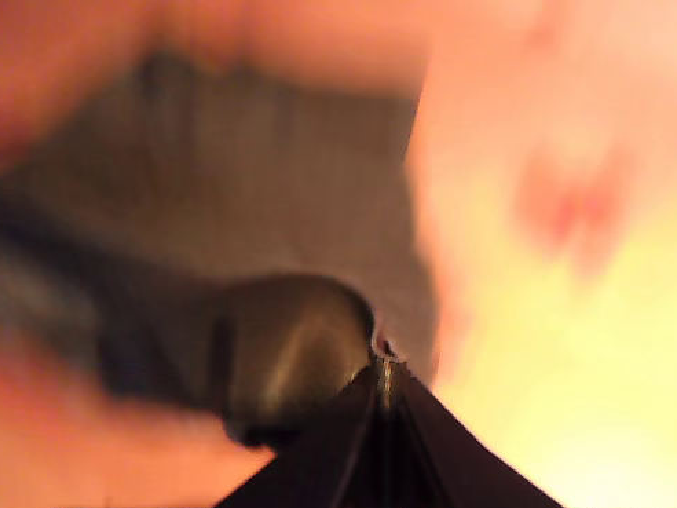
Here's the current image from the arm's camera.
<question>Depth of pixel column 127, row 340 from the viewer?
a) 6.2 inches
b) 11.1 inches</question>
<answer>b)</answer>
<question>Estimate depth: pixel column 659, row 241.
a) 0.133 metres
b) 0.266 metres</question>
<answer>b)</answer>
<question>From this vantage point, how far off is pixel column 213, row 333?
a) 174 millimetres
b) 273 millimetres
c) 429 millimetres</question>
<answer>b)</answer>
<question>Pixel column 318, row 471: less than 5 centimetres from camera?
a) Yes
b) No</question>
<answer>b)</answer>
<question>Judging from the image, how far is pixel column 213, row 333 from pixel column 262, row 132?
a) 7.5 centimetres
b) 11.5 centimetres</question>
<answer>b)</answer>
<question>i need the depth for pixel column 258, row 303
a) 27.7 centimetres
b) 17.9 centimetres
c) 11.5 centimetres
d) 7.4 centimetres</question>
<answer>a)</answer>
